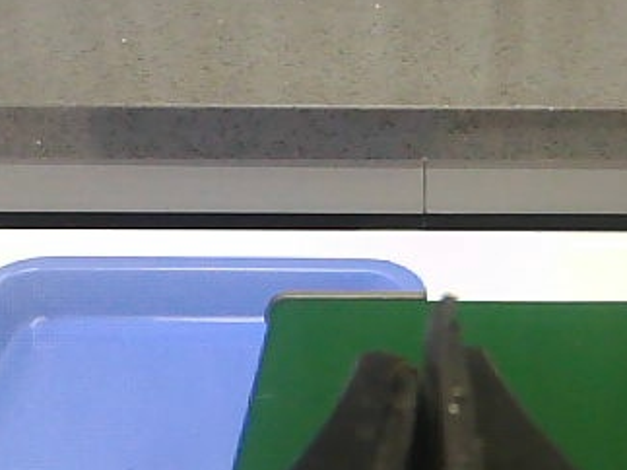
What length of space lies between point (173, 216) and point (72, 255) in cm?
6.8

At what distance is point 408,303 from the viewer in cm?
46.6

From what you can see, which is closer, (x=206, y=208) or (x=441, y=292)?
(x=441, y=292)

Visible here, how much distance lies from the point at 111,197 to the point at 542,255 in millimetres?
286

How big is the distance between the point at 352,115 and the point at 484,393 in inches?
20.03

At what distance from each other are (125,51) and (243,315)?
0.23 meters

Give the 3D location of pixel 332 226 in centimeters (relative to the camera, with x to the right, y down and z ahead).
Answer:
(1.3, -0.6, 65.1)

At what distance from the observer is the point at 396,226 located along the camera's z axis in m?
0.65

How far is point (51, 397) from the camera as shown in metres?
0.53

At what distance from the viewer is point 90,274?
568mm

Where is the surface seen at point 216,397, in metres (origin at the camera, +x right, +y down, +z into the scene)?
(-0.050, 0.085, 0.517)

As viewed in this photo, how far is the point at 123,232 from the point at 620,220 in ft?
1.09

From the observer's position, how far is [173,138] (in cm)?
61.9

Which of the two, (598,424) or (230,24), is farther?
(230,24)

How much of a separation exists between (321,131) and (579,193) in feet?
0.57

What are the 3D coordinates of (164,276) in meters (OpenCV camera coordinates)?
(-0.085, 0.024, 0.563)

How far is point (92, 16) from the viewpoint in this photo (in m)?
0.74

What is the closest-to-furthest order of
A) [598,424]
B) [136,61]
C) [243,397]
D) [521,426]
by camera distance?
[521,426], [598,424], [243,397], [136,61]

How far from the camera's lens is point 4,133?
0.63 metres

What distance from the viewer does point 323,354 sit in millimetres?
438

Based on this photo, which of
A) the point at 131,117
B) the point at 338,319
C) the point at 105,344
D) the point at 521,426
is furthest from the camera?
the point at 131,117

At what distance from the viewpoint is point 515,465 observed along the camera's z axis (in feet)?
0.27

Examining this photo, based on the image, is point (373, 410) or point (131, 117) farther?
point (131, 117)
